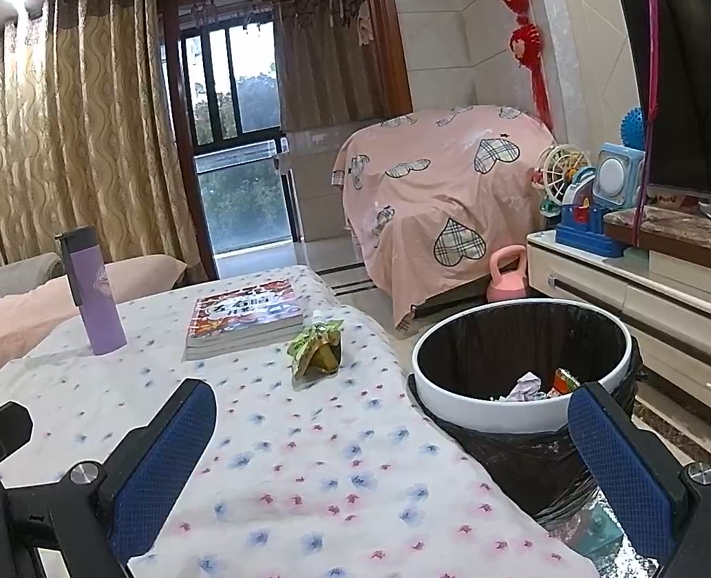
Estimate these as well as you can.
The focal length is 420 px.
* **farther-by the spot at (x=257, y=171) vs the spot at (x=508, y=242):** 7 feet
* **depth of the spot at (x=482, y=184):** 5 feet
* **the spot at (x=310, y=229) range from camera:** 13 feet
* **depth order the spot at (x=314, y=202) vs the spot at (x=465, y=267) - farther:** the spot at (x=314, y=202)
* **the spot at (x=144, y=130) depth:** 7 feet
